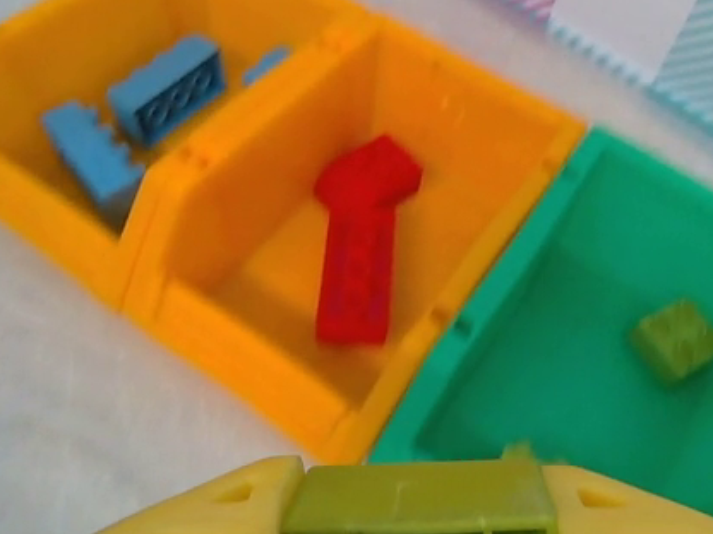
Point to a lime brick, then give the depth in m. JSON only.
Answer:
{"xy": [417, 519], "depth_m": 0.070}

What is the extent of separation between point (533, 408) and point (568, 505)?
0.777 ft

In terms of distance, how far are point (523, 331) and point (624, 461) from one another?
0.241 ft

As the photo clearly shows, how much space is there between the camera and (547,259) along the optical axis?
0.337 meters

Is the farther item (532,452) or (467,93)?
(467,93)

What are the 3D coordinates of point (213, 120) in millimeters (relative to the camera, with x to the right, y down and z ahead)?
(-59, -61, 285)

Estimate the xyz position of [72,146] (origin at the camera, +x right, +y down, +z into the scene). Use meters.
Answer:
(-0.135, -0.058, 0.331)

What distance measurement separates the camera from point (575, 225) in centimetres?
32.4

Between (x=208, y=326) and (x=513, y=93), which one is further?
(x=513, y=93)

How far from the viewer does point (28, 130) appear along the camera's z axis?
13.42 inches

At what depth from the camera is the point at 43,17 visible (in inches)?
12.42

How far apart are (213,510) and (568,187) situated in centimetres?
22.7

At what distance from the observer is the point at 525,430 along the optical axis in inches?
11.67

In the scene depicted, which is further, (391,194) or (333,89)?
(391,194)

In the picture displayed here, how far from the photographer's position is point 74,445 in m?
0.292

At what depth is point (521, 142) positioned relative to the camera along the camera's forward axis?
0.310 m

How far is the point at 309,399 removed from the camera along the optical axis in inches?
10.24

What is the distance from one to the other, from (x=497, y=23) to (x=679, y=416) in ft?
0.915
